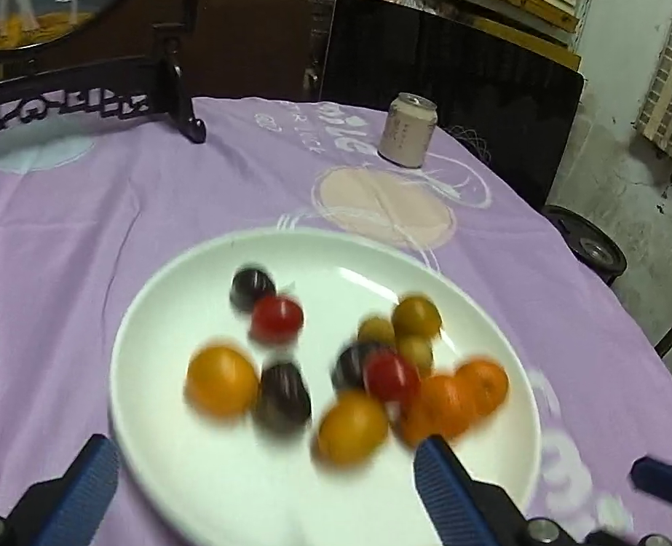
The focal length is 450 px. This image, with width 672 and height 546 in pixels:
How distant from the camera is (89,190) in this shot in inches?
15.08

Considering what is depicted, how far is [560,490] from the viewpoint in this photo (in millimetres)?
252

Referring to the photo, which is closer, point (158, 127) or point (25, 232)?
point (25, 232)

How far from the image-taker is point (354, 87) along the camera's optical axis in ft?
3.927

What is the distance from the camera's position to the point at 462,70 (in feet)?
4.065

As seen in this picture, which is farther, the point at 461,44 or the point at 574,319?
the point at 461,44

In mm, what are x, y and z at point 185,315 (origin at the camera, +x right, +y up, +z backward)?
(-93, -26, -265)

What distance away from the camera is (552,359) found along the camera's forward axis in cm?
35.1

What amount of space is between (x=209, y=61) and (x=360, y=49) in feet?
1.341

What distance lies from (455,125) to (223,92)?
71.3 centimetres

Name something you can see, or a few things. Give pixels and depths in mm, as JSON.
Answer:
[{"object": "dark passion fruit", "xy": [283, 394], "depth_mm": 215}, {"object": "white plate", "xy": [236, 512], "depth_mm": 186}, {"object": "drink can", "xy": [407, 130], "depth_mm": 560}, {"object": "red tomato", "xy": [390, 374], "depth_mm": 228}]

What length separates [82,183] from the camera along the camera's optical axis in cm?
39.0

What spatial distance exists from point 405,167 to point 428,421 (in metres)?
0.423

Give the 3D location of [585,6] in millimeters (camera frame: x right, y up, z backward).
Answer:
(1022, 1054, -1328)

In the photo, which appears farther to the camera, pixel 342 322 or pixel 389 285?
pixel 389 285

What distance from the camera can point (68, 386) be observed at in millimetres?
215

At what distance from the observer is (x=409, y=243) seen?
16.96 inches

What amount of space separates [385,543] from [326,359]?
0.123 metres
